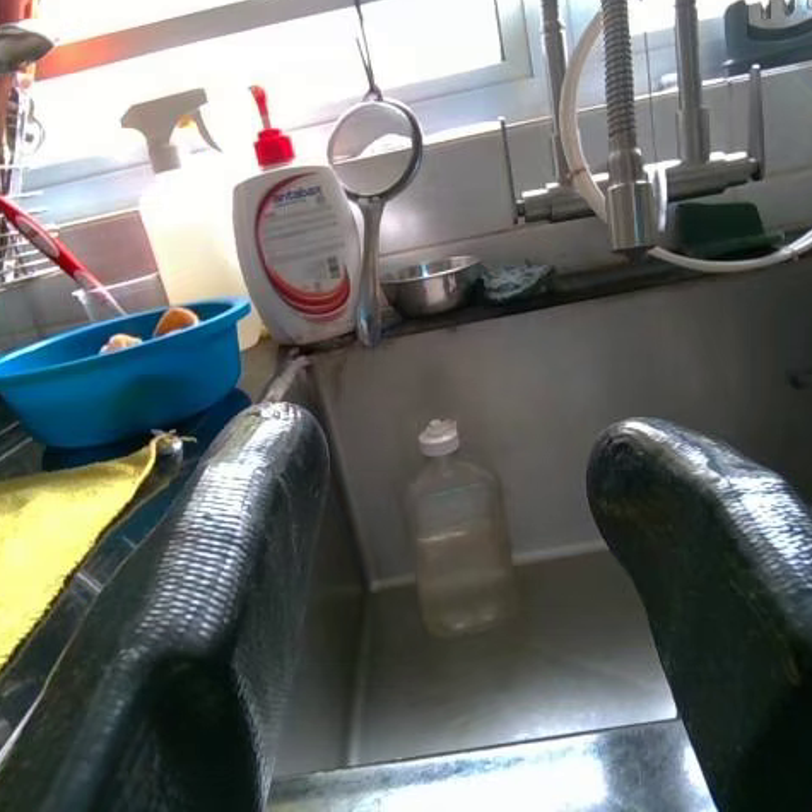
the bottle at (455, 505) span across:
3 inches
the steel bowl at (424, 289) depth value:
21 inches
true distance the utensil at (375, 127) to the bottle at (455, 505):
12 inches
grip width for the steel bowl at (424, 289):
3 inches
